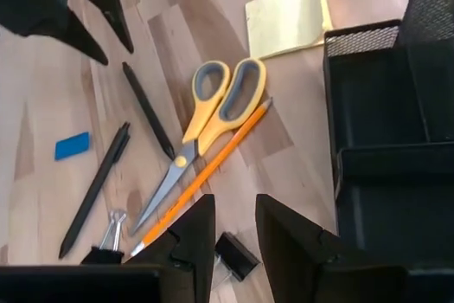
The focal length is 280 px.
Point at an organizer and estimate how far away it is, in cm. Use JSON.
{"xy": [404, 65], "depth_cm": 20.8}
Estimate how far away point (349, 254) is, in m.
0.061
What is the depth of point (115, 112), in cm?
30.5
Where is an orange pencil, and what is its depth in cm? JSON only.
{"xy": [201, 177], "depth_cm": 24.1}
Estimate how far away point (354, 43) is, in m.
0.219
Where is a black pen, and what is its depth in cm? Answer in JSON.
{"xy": [122, 138], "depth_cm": 28.4}
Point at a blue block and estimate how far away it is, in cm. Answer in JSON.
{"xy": [73, 145], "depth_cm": 30.3}
